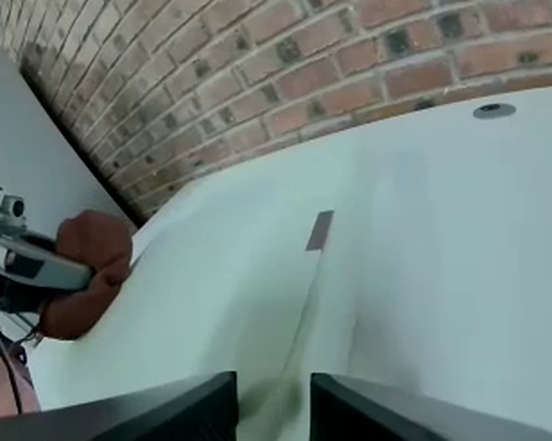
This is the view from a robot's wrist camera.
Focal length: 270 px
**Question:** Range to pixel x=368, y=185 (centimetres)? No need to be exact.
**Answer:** 31 centimeters

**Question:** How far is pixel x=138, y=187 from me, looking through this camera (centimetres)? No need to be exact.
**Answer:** 91 centimeters

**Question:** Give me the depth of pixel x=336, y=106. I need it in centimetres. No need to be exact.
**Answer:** 48 centimeters

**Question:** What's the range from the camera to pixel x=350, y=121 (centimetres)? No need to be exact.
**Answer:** 48 centimeters

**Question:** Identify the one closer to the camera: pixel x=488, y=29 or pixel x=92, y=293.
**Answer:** pixel x=92, y=293

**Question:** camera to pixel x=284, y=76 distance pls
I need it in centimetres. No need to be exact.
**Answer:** 48 centimeters

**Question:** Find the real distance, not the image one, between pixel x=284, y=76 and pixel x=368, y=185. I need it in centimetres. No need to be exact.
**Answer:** 30 centimeters

